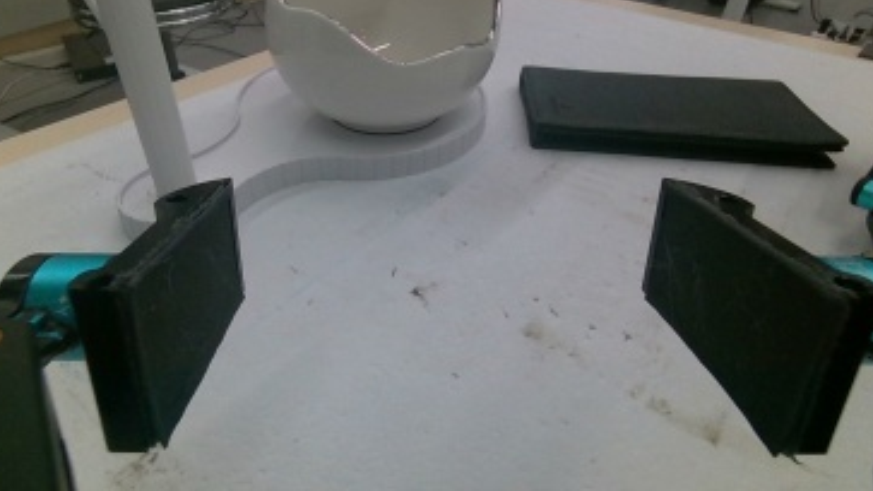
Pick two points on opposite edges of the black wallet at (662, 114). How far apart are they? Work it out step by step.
Actual span ≈ 19.2 cm
Opposite edges: (523, 105), (830, 126)
Apparent span = √((830 - 523)² + (126 - 105)²) = 308 px
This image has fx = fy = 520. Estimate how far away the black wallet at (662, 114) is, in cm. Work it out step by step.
Distance from the camera = focal length × actual span / apparent span = 520 × 19.2 / 308 = 32.4 cm
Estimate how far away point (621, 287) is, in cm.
23.5
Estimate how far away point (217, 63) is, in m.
2.040
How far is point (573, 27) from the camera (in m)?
0.524
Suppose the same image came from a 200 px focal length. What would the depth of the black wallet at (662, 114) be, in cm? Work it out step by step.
Distance from the camera = focal length × actual span / apparent span = 200 × 19.2 / 308 = 12.5 cm
